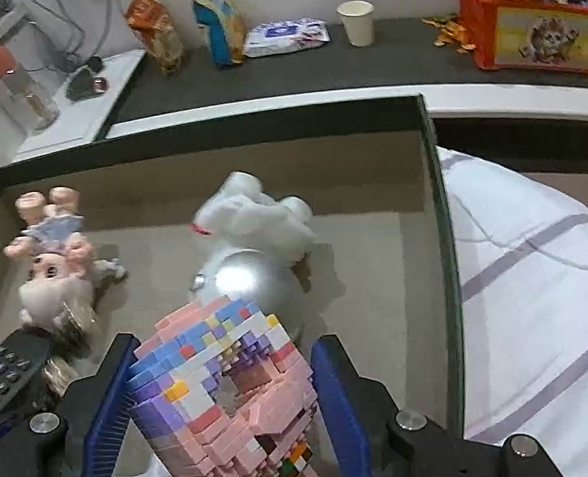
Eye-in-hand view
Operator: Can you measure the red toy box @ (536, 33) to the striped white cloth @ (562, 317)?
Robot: Approximately 29 inches
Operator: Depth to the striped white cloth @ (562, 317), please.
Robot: Approximately 6 inches
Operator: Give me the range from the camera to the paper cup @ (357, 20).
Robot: Approximately 30 inches
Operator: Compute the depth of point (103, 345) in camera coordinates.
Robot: Approximately 8 inches
